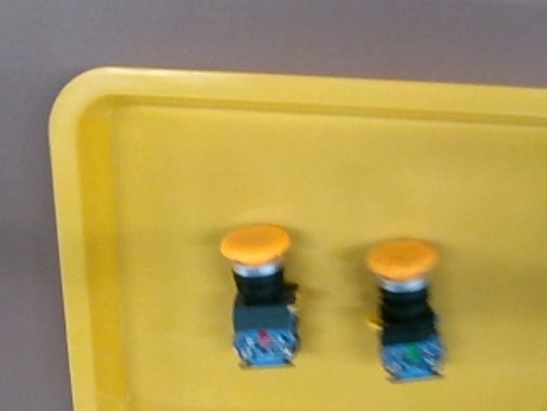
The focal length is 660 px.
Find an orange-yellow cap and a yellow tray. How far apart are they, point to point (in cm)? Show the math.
Orange-yellow cap: at (252, 244), depth ≈ 36.4 cm
Yellow tray: at (544, 193), depth ≈ 37.6 cm
Offset across the image ≈ 16.9 cm
Depth offset = 37.6 − 36.4 = 1.2 cm
Distance = √(offset across the image² + depth offset²) = √(16.9² + 1.2²) = 16.9 cm
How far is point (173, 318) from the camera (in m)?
0.404
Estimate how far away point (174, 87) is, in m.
0.337
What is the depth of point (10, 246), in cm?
38.8
